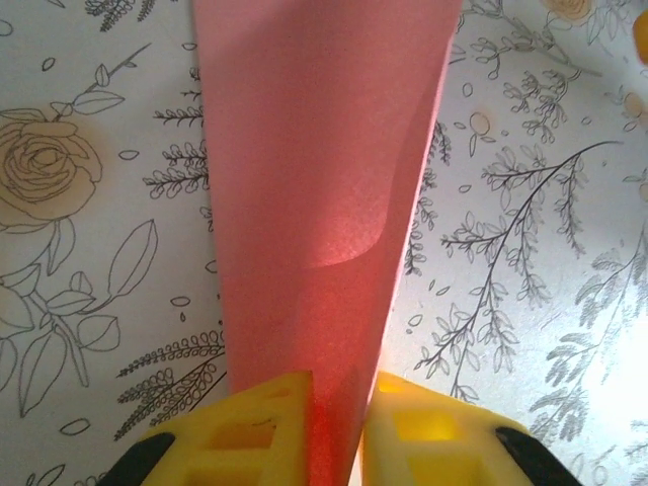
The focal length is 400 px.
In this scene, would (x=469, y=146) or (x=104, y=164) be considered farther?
(x=469, y=146)

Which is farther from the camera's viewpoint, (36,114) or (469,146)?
(469,146)

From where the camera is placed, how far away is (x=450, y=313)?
0.126m

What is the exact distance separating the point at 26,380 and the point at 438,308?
0.109 metres

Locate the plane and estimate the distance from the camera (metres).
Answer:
[314,172], 0.111 metres

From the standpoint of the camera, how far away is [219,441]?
2.69 inches

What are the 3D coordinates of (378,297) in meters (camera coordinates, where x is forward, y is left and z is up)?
(0.110, -0.014, -0.015)

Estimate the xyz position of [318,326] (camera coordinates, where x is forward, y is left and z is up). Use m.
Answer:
(0.102, 0.002, -0.021)

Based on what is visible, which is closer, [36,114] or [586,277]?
[36,114]

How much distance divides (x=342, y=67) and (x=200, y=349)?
9.0 cm

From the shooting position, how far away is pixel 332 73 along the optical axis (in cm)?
11.8

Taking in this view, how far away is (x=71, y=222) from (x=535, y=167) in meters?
0.155

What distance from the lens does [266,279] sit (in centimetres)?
10.4

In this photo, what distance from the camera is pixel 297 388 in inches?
3.15

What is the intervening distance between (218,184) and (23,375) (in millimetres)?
62

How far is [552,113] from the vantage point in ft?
0.529

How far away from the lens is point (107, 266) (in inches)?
3.76

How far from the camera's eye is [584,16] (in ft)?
0.598
